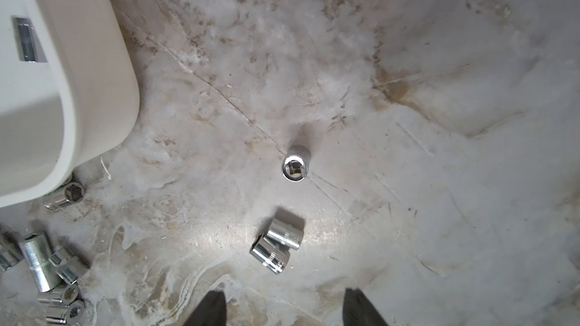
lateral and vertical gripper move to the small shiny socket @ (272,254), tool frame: left 11 mm / down 52 mm
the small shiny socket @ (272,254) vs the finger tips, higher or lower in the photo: higher
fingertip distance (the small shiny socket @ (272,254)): 90 mm
